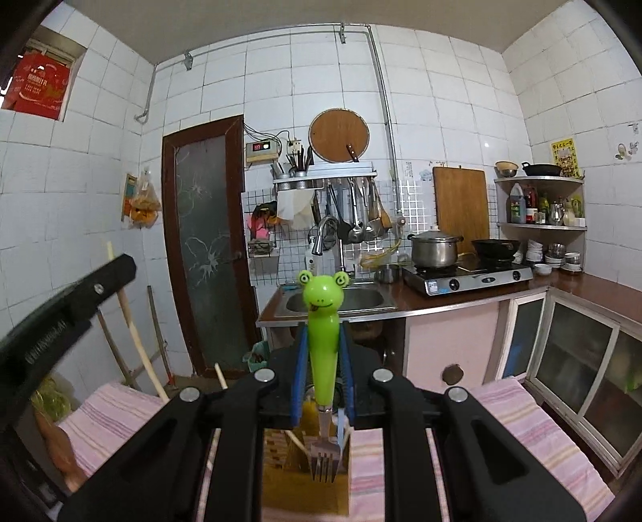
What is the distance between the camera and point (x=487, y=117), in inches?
52.4 in

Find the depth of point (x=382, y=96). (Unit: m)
1.329 m

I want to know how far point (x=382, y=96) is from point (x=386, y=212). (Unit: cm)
80.1 cm

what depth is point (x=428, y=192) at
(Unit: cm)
143.4 cm

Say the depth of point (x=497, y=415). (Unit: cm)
31.1 cm

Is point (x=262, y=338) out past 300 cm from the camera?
no

